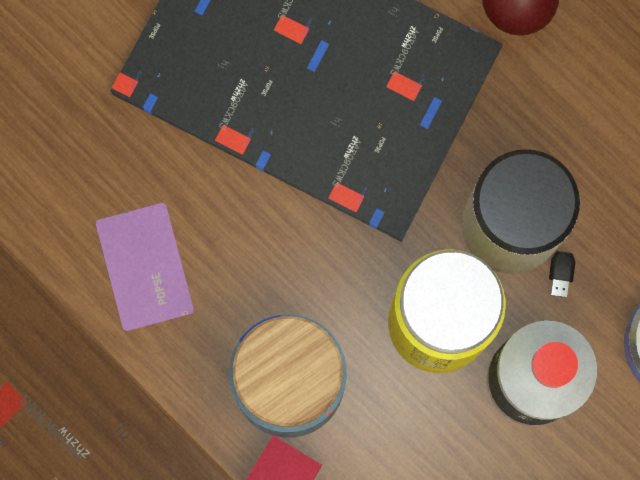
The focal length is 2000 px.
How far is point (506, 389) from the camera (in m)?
1.373
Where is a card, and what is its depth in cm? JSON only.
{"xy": [144, 267], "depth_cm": 148.2}
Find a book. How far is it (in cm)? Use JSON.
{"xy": [316, 92], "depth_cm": 149.3}
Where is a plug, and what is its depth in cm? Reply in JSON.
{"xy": [561, 273], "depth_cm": 147.5}
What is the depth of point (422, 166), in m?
1.486
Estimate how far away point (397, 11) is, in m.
1.503
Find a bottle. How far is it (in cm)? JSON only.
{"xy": [542, 373], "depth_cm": 133.4}
